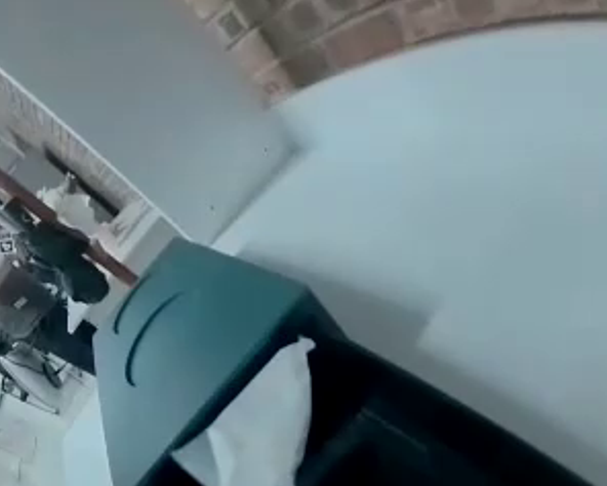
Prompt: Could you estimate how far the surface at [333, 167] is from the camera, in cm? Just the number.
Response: 40.5

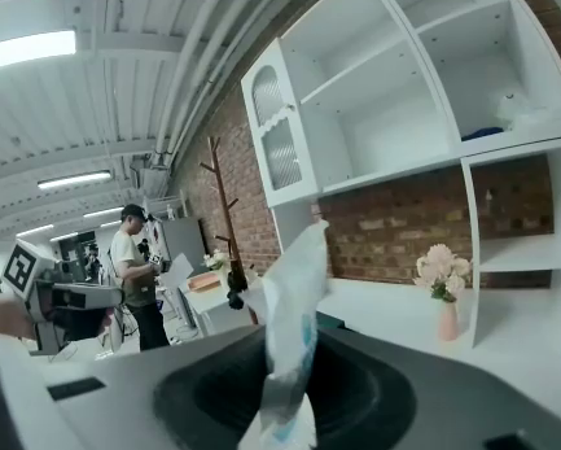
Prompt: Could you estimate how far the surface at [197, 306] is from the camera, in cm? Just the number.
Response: 126.0

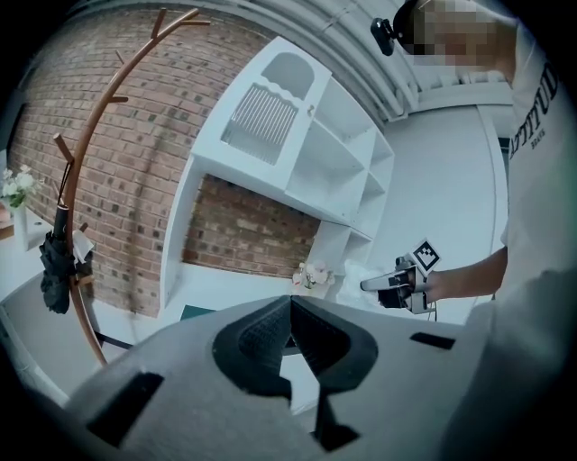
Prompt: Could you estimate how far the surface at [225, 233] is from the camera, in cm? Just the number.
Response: 67.4

